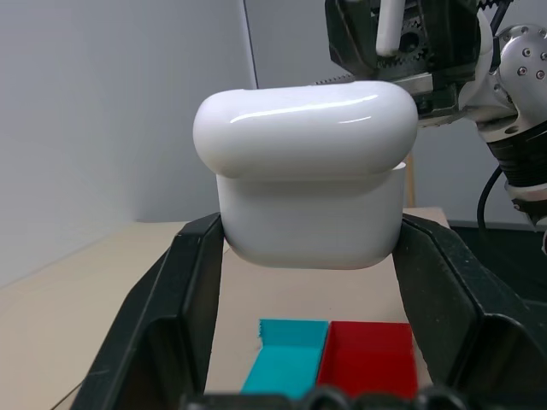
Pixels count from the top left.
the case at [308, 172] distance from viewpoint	73 mm
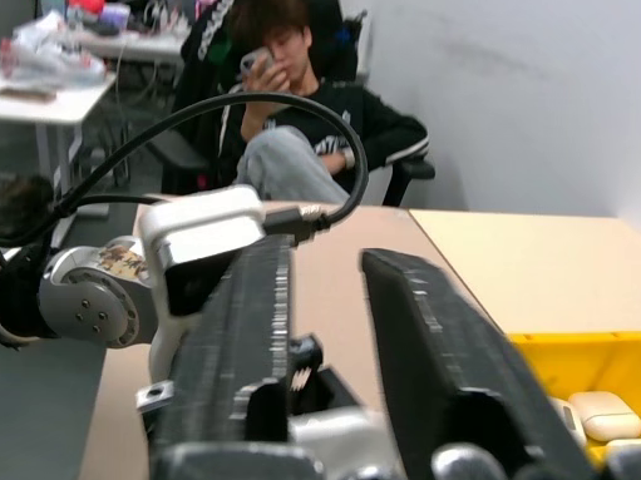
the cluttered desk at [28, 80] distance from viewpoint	1417 mm
